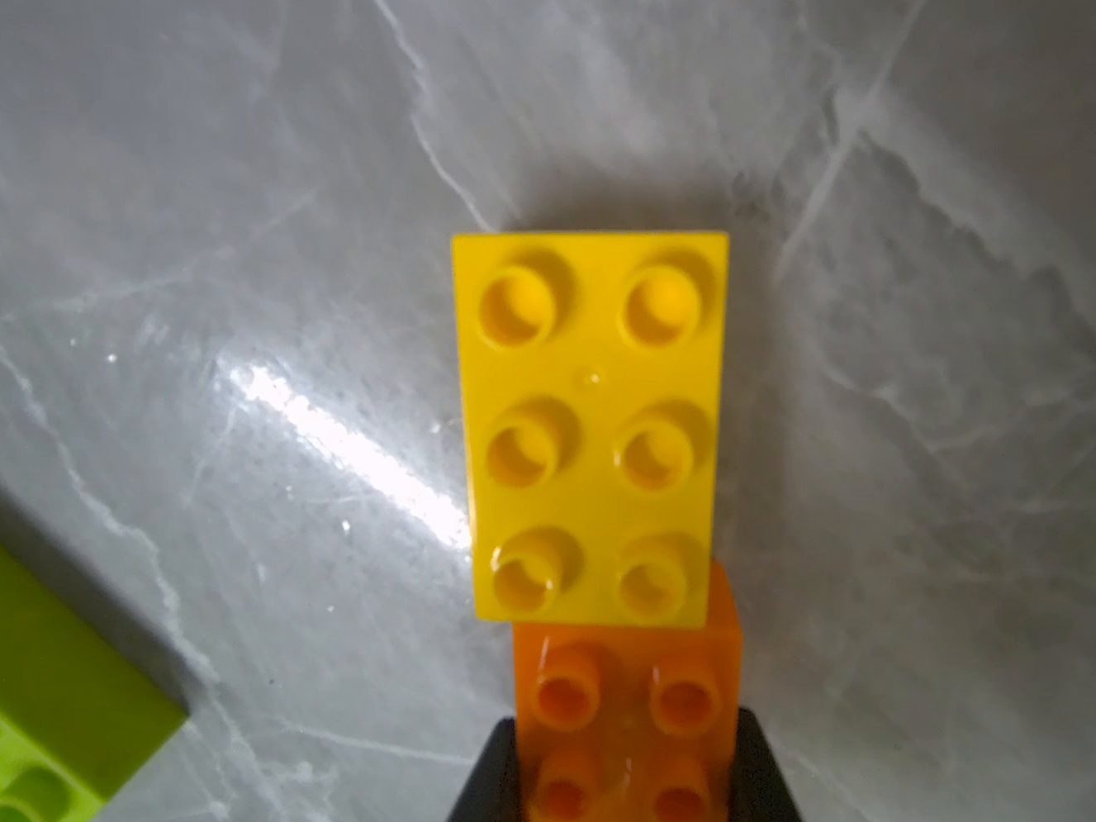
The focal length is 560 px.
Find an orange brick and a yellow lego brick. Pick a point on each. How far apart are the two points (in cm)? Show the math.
Orange brick: at (625, 693), depth ≈ 7.9 cm
Yellow lego brick: at (587, 315), depth ≈ 6.5 cm
Gap in the image plane ≈ 4.7 cm
Depth gap = 7.9 − 6.5 = 1.4 cm
Distance = √(gap in the image plane² + depth gap²) = √(4.7² + 1.4²) = 4.9 cm
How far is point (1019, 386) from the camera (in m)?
0.083
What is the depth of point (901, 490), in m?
0.088
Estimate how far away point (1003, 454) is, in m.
0.086
